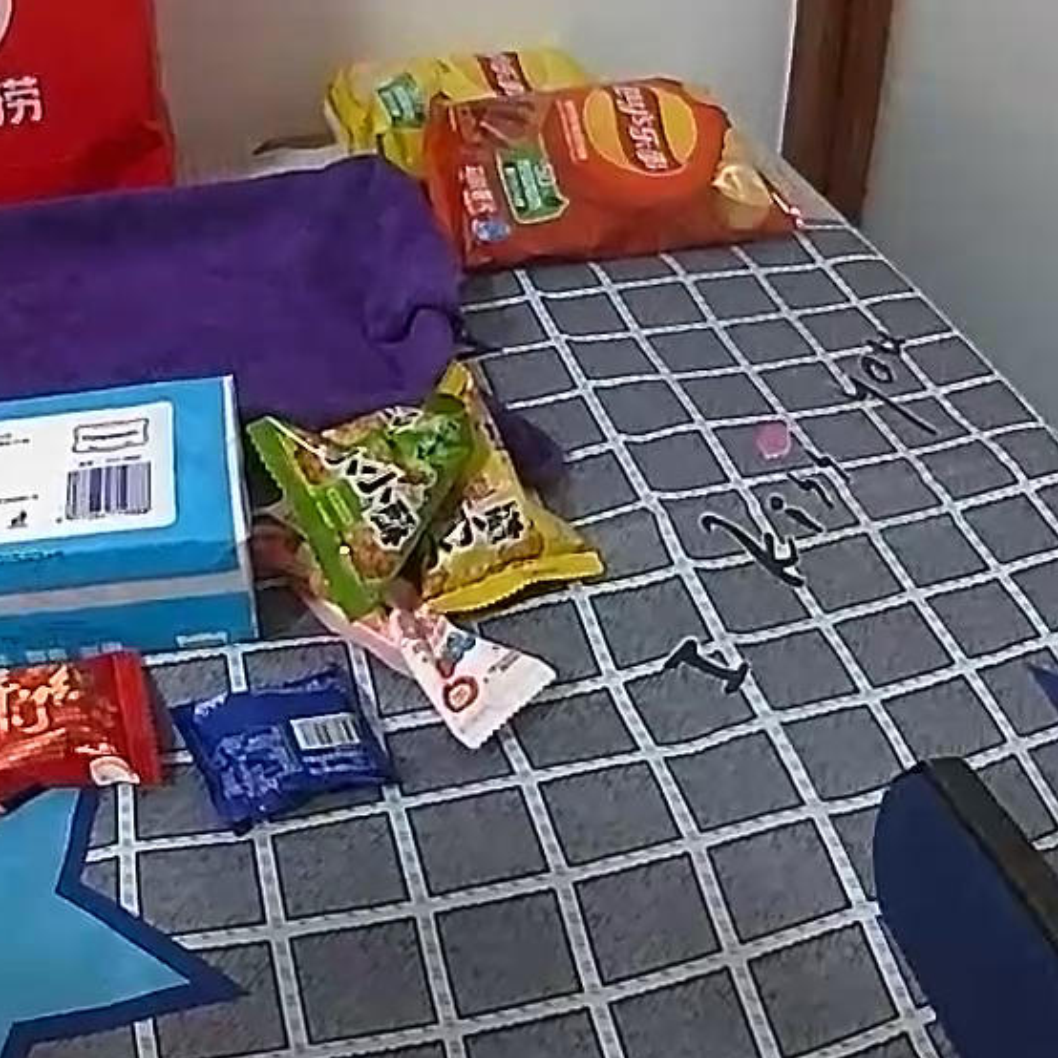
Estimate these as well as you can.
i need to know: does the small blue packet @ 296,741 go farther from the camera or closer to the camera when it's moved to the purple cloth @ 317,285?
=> farther
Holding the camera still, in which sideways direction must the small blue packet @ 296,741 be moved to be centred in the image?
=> right
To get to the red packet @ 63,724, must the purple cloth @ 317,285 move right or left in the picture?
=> left
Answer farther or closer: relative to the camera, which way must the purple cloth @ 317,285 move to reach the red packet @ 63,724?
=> closer
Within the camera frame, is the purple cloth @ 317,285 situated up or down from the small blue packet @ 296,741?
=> up
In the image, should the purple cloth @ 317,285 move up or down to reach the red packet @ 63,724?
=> down
